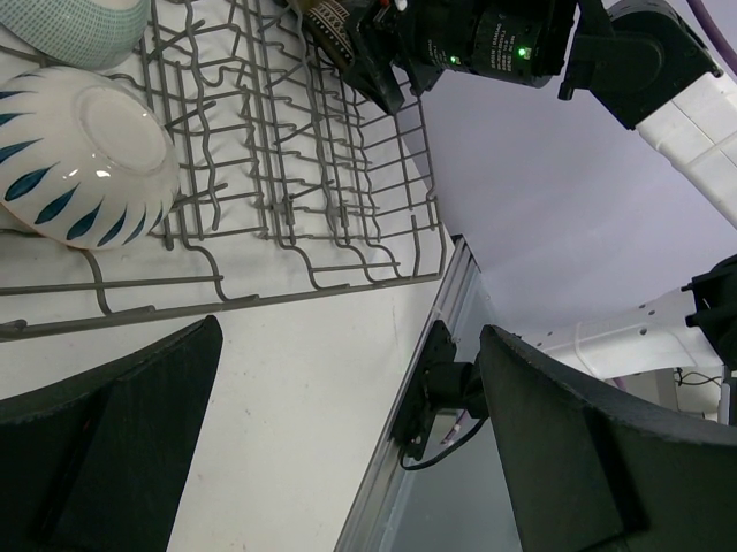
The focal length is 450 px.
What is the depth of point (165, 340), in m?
0.123
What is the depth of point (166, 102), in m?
0.357
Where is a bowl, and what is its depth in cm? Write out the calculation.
Pixel: (90, 167)
Edges: (89, 73), (89, 248)
Size in the image = 248 - 73 = 175 px
Physical size: about 10.3 cm
Distance = focal length * physical size / size in the image = 450 * 10.3 / 175 = 26.5 cm
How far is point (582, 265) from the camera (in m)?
0.752
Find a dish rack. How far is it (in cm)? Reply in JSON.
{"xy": [308, 201], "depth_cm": 48.1}
